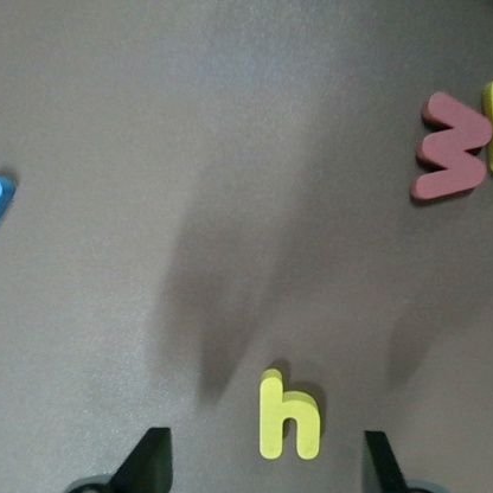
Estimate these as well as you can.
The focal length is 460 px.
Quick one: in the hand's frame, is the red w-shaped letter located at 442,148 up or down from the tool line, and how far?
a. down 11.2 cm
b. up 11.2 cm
b
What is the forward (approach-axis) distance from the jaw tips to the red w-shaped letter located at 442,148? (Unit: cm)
0.6 cm
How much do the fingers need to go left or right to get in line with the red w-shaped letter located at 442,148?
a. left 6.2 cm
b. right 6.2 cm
b
